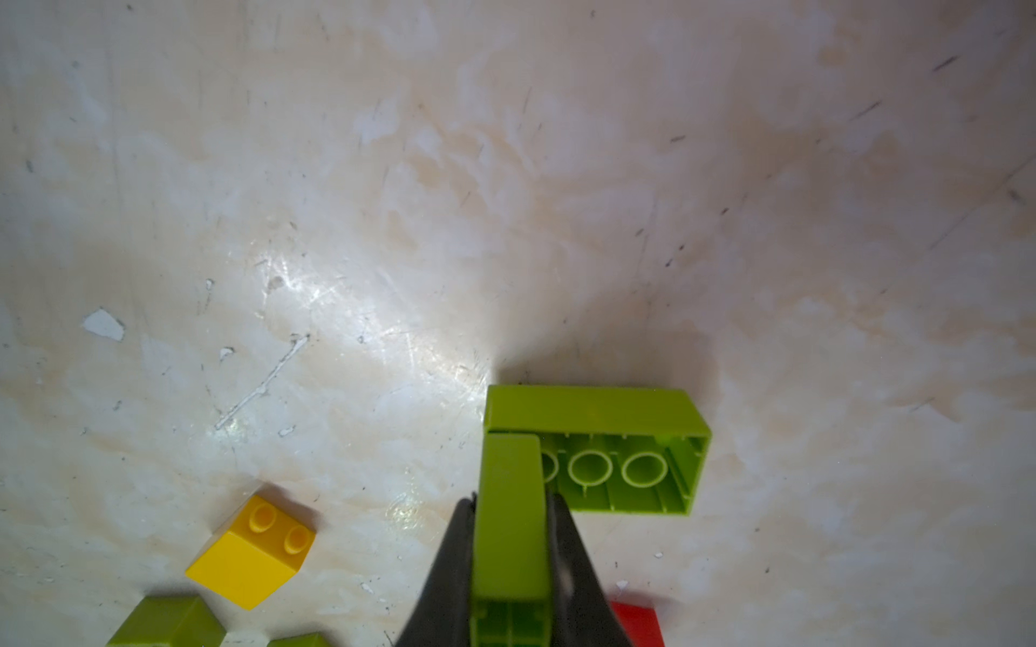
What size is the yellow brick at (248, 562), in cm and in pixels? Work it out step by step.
Physical span: about 4.2 cm
Endpoints: (220, 594), (289, 517)
Span in pixels = sqrt((289 - 220)^2 + (594 - 517)^2) = 103 px
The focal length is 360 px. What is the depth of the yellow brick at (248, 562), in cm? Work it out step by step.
Depth = focal length * physical span / span in pixels = 360 * 4.2 / 103 = 14.7 cm
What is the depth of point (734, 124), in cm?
9.1
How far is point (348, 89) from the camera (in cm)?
9.1
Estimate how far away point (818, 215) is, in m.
0.099
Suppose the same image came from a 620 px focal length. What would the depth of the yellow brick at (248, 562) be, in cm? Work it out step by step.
Depth = focal length * physical span / span in pixels = 620 * 4.2 / 103 = 25.3 cm
